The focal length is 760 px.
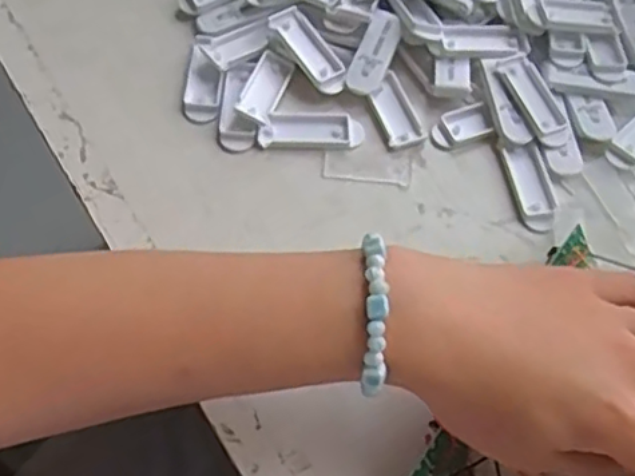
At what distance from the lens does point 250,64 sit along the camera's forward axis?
438mm

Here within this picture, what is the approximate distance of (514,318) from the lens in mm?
288

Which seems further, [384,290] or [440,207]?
[440,207]

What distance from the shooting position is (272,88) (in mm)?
431

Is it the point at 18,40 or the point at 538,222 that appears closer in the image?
the point at 538,222

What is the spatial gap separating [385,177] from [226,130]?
0.301 feet

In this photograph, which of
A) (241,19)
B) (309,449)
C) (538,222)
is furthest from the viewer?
(241,19)

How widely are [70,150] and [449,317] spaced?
243 mm

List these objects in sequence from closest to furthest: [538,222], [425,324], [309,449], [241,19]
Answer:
[425,324] → [309,449] → [538,222] → [241,19]

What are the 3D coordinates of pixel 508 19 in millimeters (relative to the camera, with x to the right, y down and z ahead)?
(112, -128, 444)

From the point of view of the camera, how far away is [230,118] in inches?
16.61

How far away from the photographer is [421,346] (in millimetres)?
279

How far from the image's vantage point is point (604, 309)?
31.3 cm

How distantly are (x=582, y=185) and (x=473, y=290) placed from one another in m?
0.154

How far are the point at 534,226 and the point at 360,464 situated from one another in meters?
0.156

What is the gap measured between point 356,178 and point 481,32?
0.395 ft

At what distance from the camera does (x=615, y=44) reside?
0.439 meters

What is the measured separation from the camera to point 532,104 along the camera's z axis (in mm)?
424

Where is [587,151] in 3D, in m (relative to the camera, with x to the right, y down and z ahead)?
(0.150, -0.048, 0.422)

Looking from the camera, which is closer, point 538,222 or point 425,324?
point 425,324

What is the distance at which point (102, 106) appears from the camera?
17.20 inches

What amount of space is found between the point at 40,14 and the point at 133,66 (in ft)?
0.239

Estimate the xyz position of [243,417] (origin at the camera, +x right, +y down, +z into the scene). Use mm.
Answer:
(-34, 82, 348)
